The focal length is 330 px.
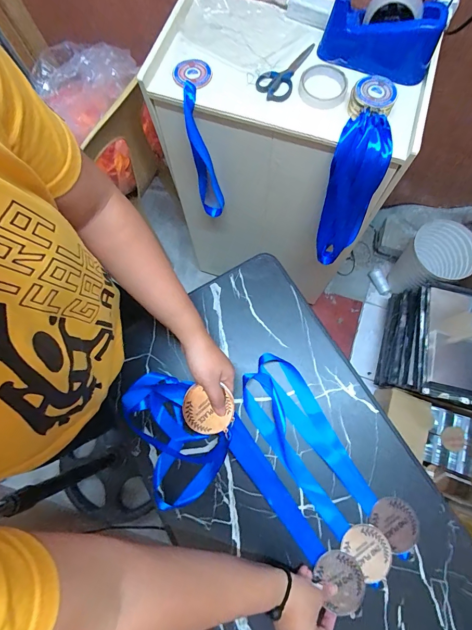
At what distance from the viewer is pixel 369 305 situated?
1359mm

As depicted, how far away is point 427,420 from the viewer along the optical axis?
3.423 ft

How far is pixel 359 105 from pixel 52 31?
43.78 inches

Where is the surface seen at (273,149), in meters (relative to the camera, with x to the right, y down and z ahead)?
(0.088, -0.376, 0.733)

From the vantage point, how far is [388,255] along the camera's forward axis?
1399 millimetres

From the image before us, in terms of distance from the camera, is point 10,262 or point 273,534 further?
point 273,534

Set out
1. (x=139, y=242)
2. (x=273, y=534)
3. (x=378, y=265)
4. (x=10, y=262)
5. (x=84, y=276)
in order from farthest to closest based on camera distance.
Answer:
(x=378, y=265) → (x=273, y=534) → (x=139, y=242) → (x=84, y=276) → (x=10, y=262)

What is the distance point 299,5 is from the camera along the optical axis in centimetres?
67.3

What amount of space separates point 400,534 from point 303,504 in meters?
0.155

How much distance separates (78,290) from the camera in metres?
0.346

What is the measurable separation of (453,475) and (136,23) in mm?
1748

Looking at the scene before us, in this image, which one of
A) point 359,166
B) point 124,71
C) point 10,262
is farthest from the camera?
point 124,71

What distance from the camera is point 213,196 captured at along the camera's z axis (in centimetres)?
85.8

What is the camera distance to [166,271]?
0.452 m

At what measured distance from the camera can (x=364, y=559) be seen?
517 millimetres

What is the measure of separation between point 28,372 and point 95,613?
0.214 m

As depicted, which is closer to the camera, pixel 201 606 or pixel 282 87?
pixel 201 606

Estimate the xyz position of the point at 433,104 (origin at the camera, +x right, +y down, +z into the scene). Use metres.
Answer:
(0.631, -0.670, 0.991)

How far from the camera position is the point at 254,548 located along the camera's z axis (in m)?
0.534

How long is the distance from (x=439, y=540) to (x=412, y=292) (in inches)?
32.26

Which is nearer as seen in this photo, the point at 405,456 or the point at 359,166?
the point at 405,456

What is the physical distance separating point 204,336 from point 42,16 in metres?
1.292

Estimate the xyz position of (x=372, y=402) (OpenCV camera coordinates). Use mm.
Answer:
(242, 153, 580)
